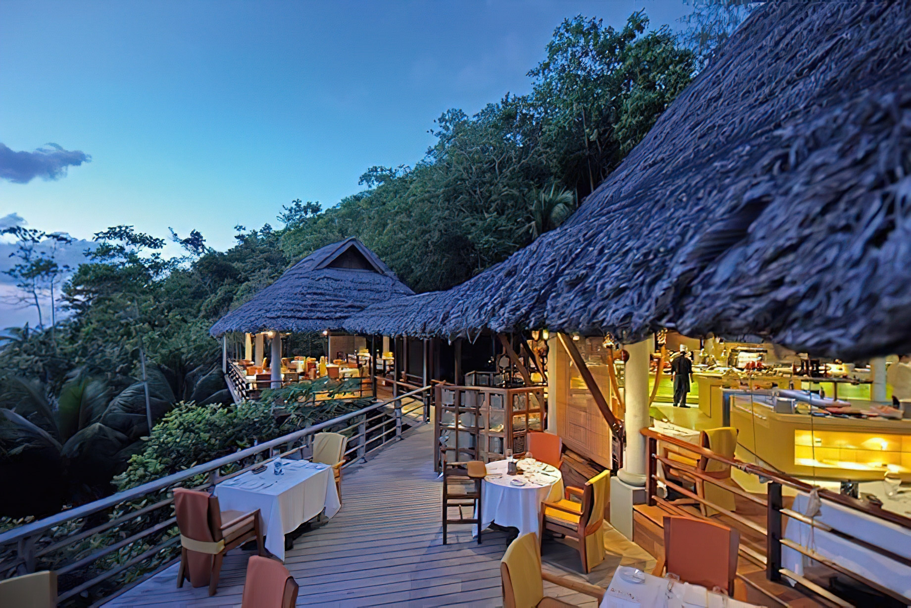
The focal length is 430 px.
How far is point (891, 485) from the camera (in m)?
4.344
